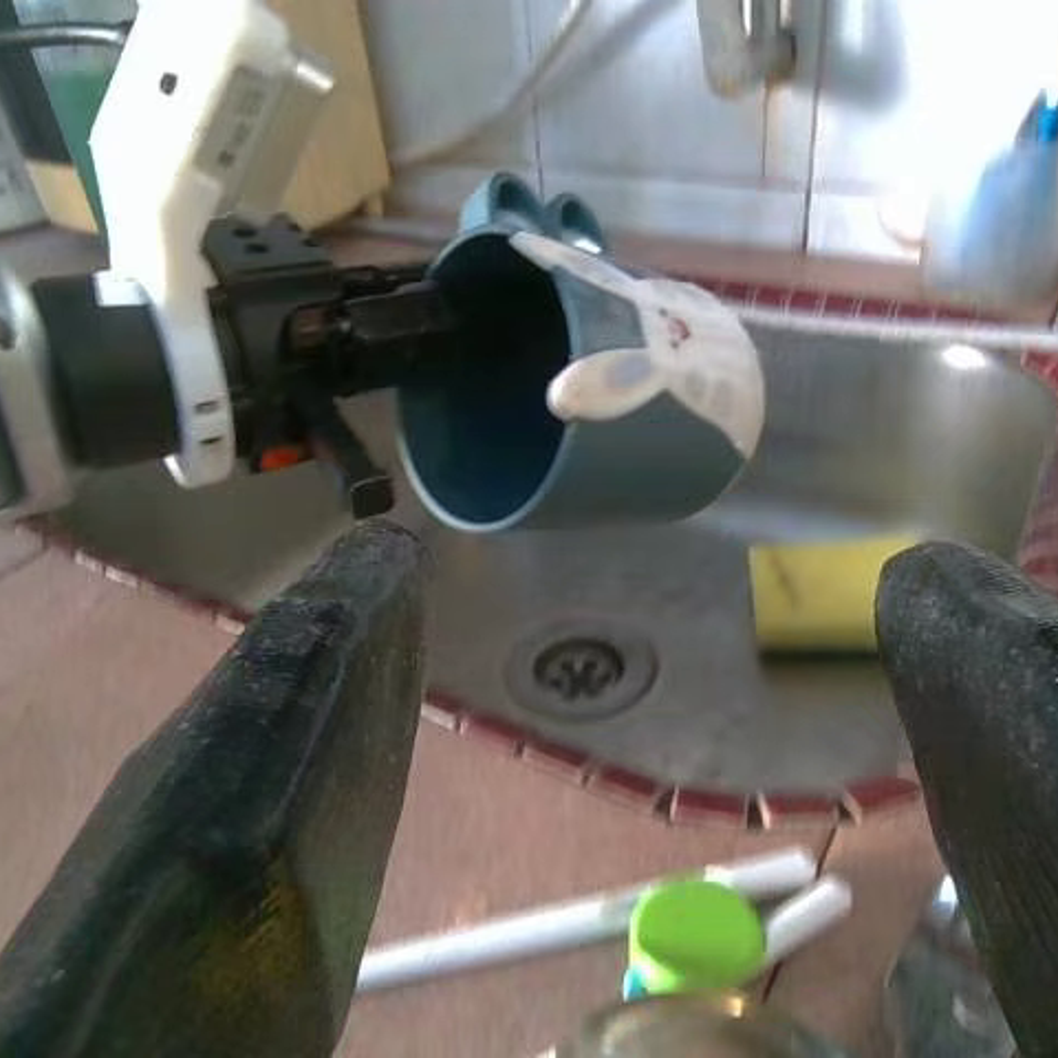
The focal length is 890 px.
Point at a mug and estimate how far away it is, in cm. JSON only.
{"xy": [602, 397], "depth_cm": 22.6}
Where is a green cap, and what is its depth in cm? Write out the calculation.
Position in the image: (695, 931)
Endpoints: (629, 936), (763, 936)
Span in pixels = 763 - 629 = 134 px
Actual span ~ 2.7 cm
Depth = focal length * actual span / span in pixels = 890 * 2.7 / 134 = 17.9 cm
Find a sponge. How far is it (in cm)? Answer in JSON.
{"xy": [812, 589], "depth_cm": 48.9}
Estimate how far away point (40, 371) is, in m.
0.192
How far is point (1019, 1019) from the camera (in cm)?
7.2
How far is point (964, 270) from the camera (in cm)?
44.7
